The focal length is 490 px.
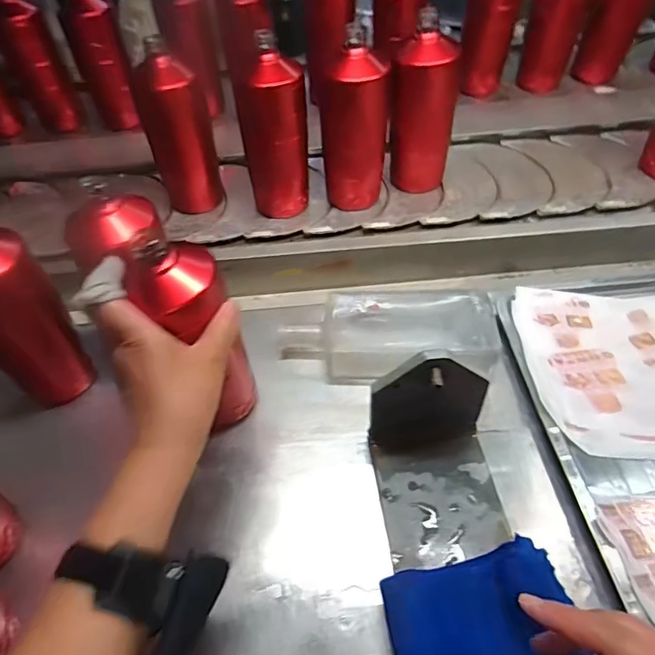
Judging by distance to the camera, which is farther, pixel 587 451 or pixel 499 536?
pixel 587 451

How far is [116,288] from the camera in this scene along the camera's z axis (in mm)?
344

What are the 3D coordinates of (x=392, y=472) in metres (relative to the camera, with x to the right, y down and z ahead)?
(0.058, 0.131, 0.447)

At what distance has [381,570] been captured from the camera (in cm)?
40.2

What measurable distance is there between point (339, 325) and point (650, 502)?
0.32 metres

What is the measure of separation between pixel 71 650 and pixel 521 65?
98.0 centimetres

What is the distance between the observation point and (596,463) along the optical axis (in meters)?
0.45

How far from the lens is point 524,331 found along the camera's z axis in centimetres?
53.6

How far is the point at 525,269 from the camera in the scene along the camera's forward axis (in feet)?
2.17

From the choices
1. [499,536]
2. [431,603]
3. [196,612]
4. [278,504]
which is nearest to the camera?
[196,612]

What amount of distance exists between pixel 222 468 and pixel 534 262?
482 millimetres

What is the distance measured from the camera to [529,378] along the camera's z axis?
49.2cm

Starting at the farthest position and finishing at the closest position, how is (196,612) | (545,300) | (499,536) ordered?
(545,300) → (499,536) → (196,612)

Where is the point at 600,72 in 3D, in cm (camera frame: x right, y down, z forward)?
(46.6, -43.5, 84.0)

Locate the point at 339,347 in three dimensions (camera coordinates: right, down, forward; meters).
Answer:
(0.012, 0.020, 0.505)

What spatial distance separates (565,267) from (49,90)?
0.89 metres

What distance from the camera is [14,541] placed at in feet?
1.37

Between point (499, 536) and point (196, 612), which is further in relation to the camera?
point (499, 536)

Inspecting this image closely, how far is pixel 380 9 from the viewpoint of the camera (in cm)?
73.7

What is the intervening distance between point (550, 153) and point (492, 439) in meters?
0.47

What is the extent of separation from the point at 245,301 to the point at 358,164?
23.0 cm

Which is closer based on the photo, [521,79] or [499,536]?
[499,536]

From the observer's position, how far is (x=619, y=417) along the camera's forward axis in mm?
480
